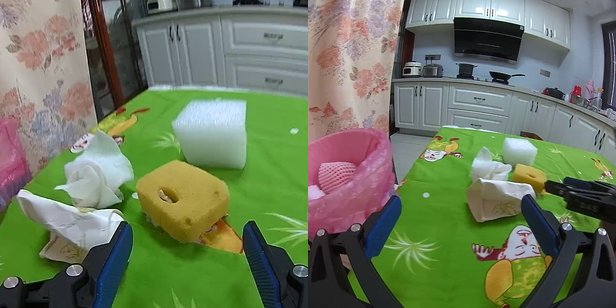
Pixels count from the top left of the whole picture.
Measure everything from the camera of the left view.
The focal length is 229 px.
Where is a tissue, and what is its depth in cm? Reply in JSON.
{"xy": [97, 176], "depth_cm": 17.3}
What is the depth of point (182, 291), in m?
0.138
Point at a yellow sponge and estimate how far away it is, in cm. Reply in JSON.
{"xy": [184, 202], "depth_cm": 16.1}
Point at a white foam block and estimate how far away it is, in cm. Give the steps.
Pixel: (213, 137)
Edge pixels: (174, 134), (245, 134)
Size in the image = 245 - 174 = 71 px
Physical size ≈ 6.9 cm
Distance from the camera = focal length · physical size / size in the image = 229 · 6.9 / 71 = 22.3 cm
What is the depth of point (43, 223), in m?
0.147
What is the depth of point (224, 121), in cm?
20.6
